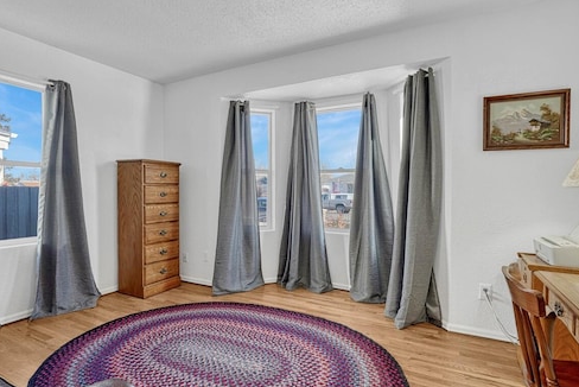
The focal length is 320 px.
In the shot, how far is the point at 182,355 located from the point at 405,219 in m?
2.12

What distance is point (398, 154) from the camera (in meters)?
3.42

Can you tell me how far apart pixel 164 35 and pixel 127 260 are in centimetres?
240

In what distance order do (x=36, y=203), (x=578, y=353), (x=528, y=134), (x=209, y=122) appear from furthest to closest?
(x=209, y=122) → (x=36, y=203) → (x=528, y=134) → (x=578, y=353)

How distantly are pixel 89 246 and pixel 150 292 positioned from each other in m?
0.82

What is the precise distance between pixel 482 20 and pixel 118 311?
13.4 ft

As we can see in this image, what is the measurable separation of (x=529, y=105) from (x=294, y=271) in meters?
2.72

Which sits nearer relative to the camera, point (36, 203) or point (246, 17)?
point (246, 17)

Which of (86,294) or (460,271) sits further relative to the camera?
(86,294)

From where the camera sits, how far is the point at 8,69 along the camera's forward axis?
8.92 feet

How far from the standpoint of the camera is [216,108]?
382 centimetres

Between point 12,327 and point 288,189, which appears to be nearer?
point 12,327

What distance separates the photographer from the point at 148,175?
3.49m

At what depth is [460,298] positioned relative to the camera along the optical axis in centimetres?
264

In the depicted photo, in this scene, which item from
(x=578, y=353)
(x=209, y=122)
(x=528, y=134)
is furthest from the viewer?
(x=209, y=122)

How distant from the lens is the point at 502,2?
2.35 meters

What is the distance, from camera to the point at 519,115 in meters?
2.42

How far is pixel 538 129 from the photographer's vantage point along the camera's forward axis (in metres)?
2.38

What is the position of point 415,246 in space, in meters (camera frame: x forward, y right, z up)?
(2.80, 1.09, -0.45)

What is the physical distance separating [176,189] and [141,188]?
0.52 metres

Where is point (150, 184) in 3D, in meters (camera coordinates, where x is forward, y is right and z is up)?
(3.51, -1.55, 0.10)

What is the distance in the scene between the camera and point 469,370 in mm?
2121

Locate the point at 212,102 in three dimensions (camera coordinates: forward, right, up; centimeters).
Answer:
(383, -93, 111)
